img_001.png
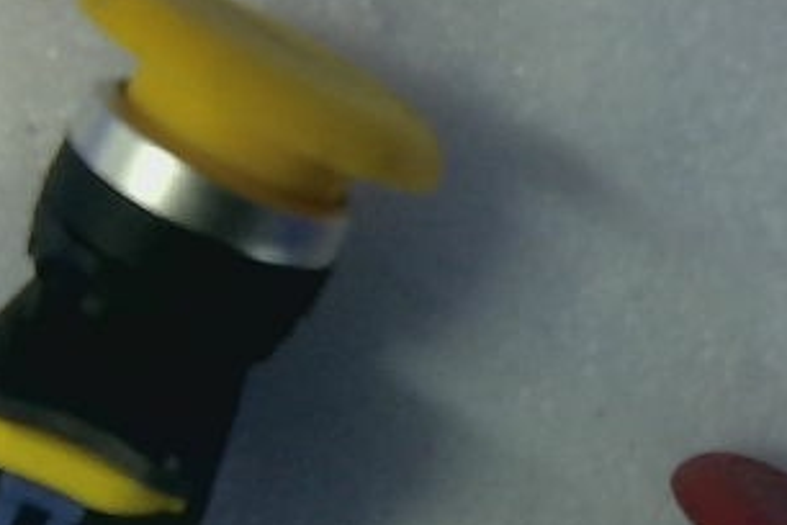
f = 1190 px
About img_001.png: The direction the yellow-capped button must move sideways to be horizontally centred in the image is right.
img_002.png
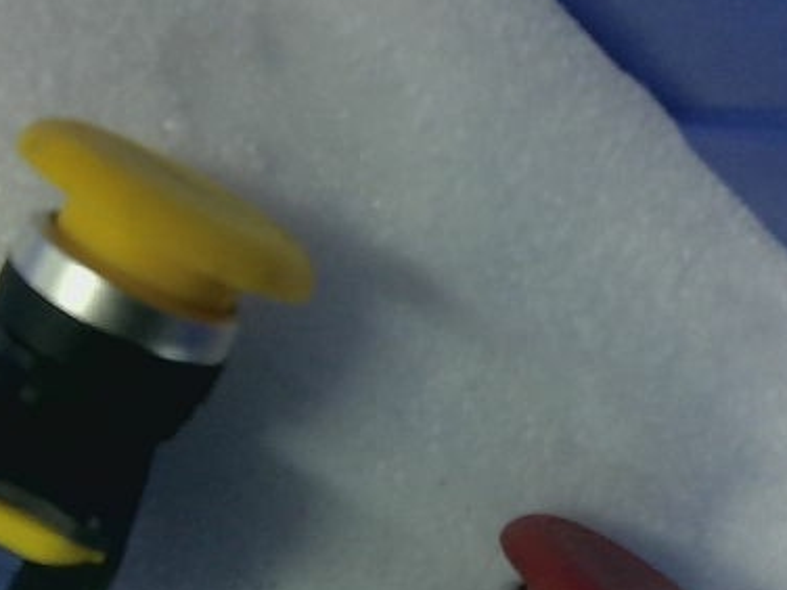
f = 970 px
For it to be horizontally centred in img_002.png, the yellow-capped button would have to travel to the right.
